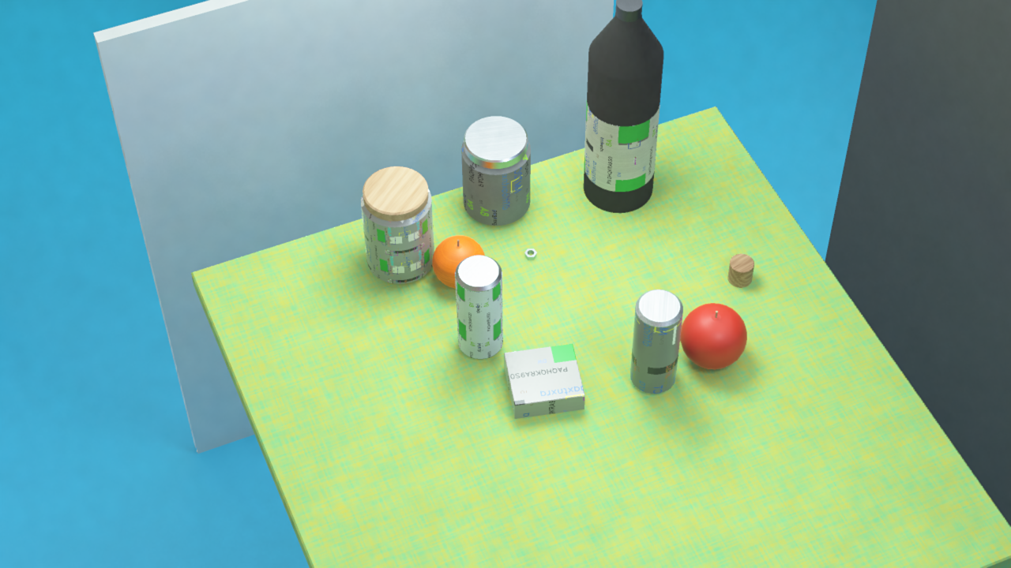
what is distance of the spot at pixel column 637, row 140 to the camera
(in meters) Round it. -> 2.2 m
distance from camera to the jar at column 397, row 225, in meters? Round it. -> 2.1 m
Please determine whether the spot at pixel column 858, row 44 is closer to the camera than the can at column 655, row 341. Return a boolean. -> false
